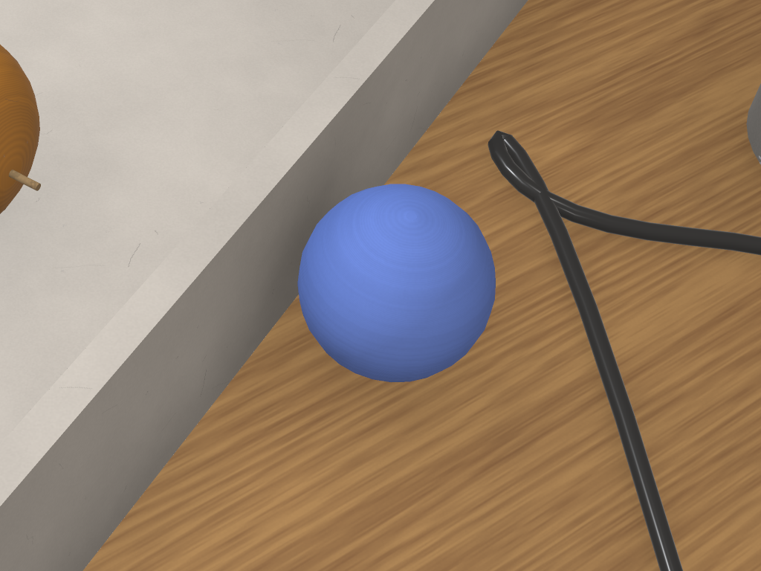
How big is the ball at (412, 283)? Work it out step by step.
Real size ≈ 6.0 cm
Endpoints: (297, 283), (495, 283)
Apparent size = 495 − 297 = 198 px
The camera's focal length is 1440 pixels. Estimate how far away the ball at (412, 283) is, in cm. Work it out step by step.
Depth = focal length × real size ÷ apparent size = 1440 × 6.0 ÷ 198 = 43.6 cm
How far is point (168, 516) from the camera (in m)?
0.419
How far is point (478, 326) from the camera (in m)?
0.434
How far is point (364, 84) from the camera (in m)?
0.440
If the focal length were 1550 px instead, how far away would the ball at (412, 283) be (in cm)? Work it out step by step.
Depth = focal length × real size ÷ apparent size = 1550 × 6.0 ÷ 198 = 47.0 cm
